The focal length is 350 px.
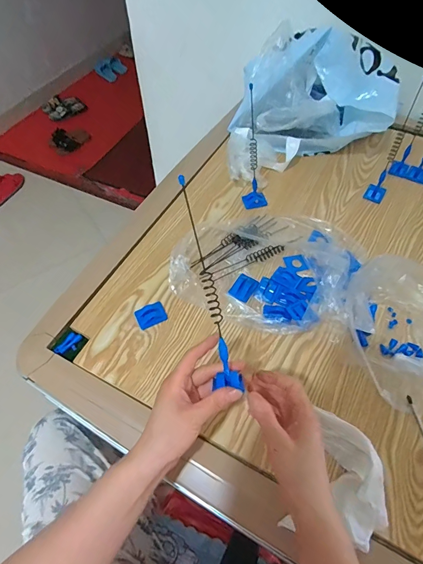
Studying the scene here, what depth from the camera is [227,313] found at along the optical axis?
54.0 cm

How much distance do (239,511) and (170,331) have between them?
0.248 metres

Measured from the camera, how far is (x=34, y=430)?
63.2cm

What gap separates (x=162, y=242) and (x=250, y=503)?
422 mm

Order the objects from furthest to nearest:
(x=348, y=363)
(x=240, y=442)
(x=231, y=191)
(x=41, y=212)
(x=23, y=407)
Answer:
(x=41, y=212) > (x=23, y=407) > (x=231, y=191) > (x=348, y=363) > (x=240, y=442)

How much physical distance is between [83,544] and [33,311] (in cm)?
133.1

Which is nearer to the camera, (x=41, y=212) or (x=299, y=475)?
(x=299, y=475)

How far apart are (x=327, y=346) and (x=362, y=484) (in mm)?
179

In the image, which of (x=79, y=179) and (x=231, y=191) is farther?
(x=79, y=179)

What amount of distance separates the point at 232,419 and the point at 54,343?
289 millimetres

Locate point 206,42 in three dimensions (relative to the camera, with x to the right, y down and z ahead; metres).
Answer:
(-0.015, -0.783, 1.140)

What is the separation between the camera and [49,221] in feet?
6.334

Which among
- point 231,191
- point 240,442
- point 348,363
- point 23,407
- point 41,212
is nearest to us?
point 240,442

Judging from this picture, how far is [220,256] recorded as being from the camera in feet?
1.931

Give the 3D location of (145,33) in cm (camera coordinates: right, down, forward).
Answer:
(-20.9, -78.9, 110.7)

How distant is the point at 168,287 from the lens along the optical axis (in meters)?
0.570

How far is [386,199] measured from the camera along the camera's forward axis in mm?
690

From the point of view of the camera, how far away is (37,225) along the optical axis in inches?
75.27

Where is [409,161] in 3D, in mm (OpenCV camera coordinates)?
(423, -258, 745)

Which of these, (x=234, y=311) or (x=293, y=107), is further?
(x=293, y=107)

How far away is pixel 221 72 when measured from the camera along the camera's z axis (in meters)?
1.204

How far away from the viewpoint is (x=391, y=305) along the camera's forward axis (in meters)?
0.550
